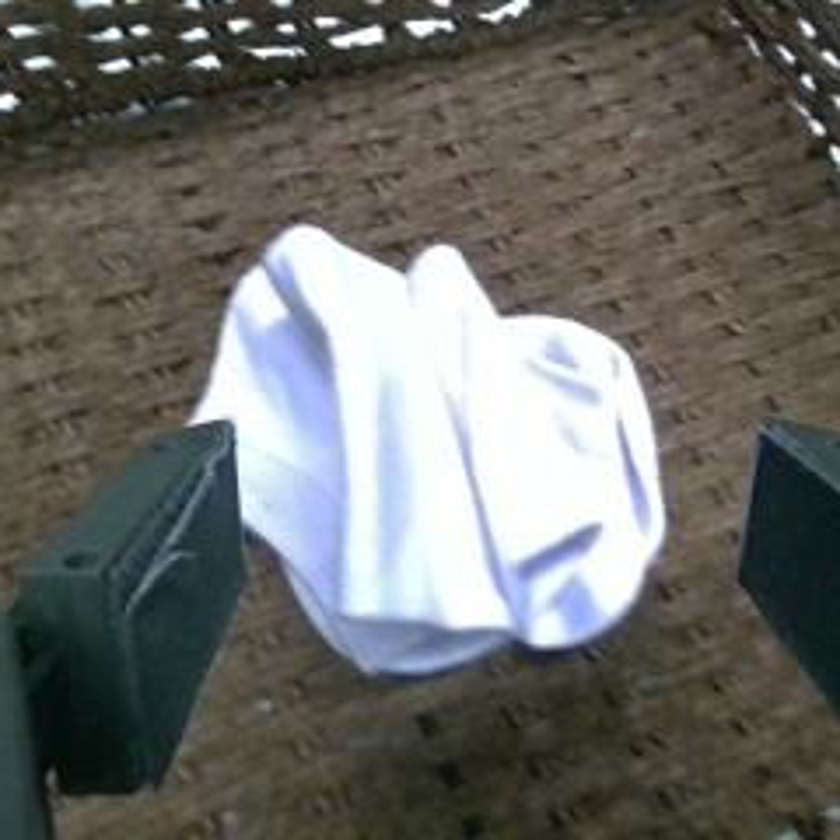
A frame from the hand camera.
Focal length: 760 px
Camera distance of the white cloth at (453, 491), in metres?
Roughly 0.154 m
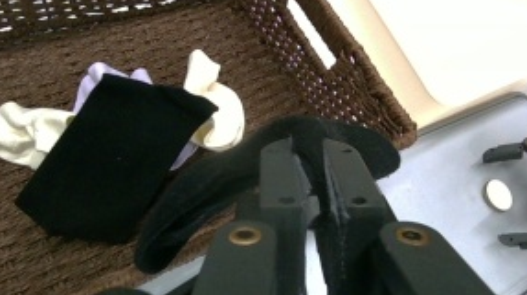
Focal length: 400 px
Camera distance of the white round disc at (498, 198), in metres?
Roughly 0.440 m
